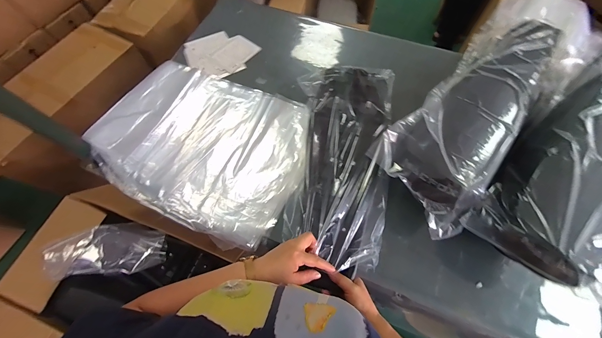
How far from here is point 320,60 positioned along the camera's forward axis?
0.858 metres

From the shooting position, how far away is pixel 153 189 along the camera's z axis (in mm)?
672

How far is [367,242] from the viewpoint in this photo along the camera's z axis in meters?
0.521

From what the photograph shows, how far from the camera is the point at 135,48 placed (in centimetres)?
122.2

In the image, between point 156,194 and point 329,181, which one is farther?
point 156,194

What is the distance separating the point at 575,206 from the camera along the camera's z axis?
45.7 centimetres

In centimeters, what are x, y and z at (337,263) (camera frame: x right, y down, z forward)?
(7.1, 18.3, 49.3)

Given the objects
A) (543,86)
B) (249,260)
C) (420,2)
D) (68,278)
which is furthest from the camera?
(420,2)

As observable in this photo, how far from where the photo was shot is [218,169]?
2.257 ft

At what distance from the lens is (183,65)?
818mm

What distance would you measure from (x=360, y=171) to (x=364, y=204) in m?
0.069

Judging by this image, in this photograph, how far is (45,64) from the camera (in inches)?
45.09

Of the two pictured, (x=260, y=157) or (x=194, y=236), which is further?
(x=194, y=236)

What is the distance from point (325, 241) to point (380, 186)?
0.175 metres

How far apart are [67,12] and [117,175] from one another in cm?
119.8

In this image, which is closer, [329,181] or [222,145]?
[329,181]

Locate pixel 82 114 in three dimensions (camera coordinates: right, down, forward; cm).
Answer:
(-100.1, -25.2, 117.1)

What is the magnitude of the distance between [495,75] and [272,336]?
2.189 ft

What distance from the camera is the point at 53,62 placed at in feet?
3.781

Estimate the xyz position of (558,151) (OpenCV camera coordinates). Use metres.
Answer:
(0.514, -0.036, 0.510)

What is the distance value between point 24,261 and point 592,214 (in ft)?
4.881

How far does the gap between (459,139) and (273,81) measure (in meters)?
0.569

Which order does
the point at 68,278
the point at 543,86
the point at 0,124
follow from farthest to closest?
1. the point at 0,124
2. the point at 68,278
3. the point at 543,86
